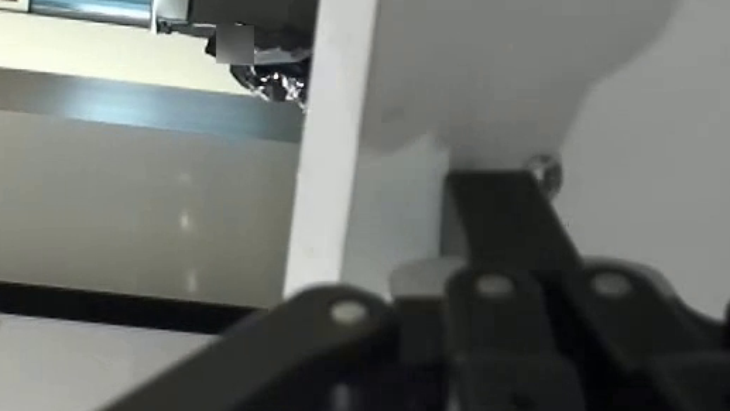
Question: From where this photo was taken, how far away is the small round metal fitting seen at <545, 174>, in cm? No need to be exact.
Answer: 17

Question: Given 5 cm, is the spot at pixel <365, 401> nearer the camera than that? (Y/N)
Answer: N.

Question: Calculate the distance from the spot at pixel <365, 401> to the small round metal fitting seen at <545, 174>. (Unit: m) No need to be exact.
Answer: 0.07

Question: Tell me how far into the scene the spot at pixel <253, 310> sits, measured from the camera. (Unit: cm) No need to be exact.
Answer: 309

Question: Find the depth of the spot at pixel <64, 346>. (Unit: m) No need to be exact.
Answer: 2.76

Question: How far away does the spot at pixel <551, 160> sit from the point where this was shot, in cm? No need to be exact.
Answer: 17

